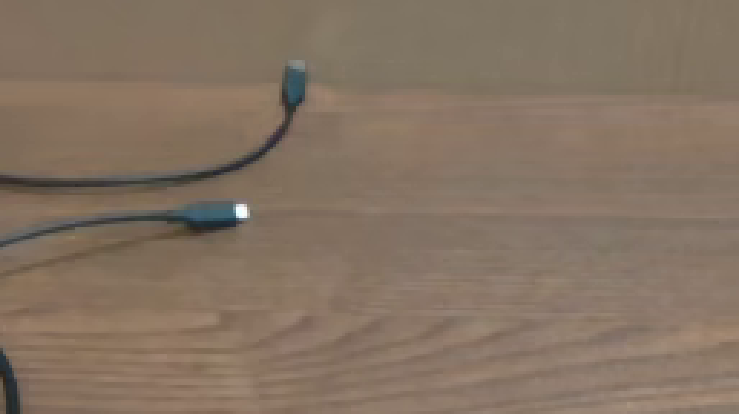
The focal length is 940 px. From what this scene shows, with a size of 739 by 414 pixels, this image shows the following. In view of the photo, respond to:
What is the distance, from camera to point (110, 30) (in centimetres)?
62.5

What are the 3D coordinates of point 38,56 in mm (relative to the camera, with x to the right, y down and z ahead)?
(-217, -100, 637)

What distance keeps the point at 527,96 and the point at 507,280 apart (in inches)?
8.39

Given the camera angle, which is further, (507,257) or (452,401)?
(507,257)

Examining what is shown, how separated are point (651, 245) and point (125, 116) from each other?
325 millimetres

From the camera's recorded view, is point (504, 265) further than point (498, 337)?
Yes

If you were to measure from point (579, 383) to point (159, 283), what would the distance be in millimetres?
192

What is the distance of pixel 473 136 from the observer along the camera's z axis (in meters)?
0.556

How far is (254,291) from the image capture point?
42.3 cm

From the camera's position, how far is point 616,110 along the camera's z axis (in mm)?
588

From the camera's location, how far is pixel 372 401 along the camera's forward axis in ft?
1.176

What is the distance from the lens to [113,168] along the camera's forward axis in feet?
1.729

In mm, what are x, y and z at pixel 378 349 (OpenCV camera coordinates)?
(4, 58, 385)

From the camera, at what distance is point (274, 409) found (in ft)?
1.165

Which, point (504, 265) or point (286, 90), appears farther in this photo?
point (286, 90)

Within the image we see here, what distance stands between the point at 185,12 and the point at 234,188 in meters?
0.166

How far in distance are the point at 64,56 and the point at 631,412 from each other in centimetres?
45.3

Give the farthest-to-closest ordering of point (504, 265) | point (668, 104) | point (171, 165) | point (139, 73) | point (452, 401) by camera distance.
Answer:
point (139, 73) > point (668, 104) > point (171, 165) > point (504, 265) > point (452, 401)

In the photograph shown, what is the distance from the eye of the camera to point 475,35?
607 mm

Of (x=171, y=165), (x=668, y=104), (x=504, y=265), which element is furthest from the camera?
(x=668, y=104)

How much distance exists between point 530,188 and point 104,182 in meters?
0.227

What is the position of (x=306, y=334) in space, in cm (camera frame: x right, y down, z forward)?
(-2.6, 5.4, 39.5)

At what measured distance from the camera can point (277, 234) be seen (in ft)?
1.524
